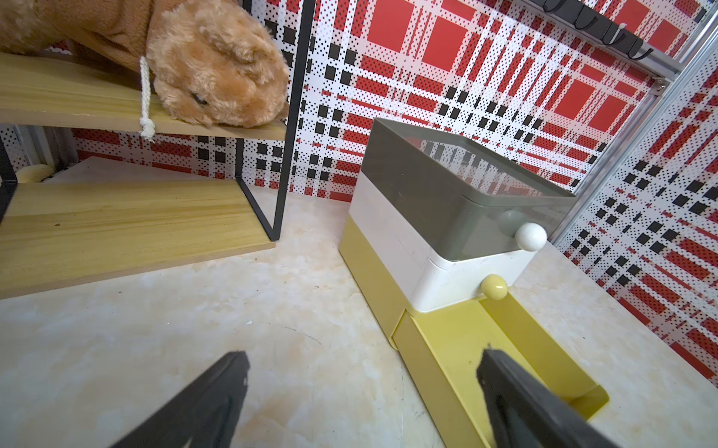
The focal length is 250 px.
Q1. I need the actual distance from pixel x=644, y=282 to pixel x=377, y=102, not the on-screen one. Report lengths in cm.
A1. Approx. 75 centimetres.

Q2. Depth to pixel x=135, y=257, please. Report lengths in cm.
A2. Approx. 31 centimetres.

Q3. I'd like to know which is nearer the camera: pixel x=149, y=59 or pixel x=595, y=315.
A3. Pixel x=149, y=59.

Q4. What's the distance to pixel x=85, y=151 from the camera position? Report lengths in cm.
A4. Approx. 45 centimetres.

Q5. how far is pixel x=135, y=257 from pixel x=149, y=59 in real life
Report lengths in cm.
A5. Approx. 21 centimetres.

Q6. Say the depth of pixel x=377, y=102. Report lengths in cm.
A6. Approx. 52 centimetres.

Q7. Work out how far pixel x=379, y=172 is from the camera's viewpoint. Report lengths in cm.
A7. Approx. 33 centimetres.

